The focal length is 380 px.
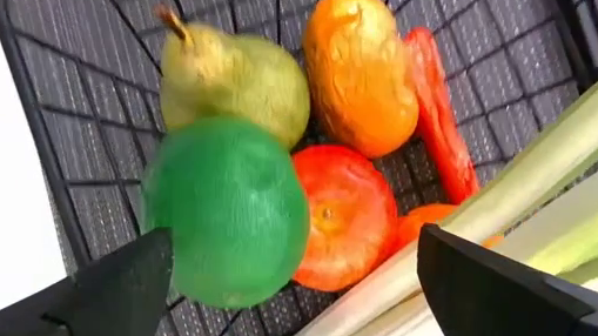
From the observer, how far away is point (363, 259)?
0.176 m

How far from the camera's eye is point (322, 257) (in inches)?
6.67

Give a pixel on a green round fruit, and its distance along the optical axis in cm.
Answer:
(228, 209), 12.1 cm

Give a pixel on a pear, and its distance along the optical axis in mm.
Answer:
(235,72), 166 mm

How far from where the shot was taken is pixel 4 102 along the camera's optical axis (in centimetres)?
24.0

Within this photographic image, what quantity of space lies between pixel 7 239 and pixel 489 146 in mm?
326

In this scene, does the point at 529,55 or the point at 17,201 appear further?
the point at 529,55

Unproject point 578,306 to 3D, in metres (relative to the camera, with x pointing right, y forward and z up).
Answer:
(0.046, 0.065, -0.023)

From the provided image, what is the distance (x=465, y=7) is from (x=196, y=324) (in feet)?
0.900

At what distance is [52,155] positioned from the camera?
12.2cm

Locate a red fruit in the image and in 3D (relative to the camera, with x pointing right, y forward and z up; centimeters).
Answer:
[345, 213], at (2.1, 17.7, -2.1)

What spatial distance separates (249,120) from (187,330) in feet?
0.457

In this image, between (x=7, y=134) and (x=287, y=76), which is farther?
(x=7, y=134)

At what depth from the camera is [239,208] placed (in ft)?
0.401

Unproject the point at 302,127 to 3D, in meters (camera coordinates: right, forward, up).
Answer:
(0.001, 0.201, 0.021)

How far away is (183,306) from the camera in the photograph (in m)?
0.227

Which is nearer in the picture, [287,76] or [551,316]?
[551,316]

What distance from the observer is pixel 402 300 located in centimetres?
14.8

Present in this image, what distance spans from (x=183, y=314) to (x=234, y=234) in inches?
5.34

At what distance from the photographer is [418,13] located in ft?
0.892

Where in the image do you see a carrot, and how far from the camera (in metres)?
(439, 114), 0.225 metres
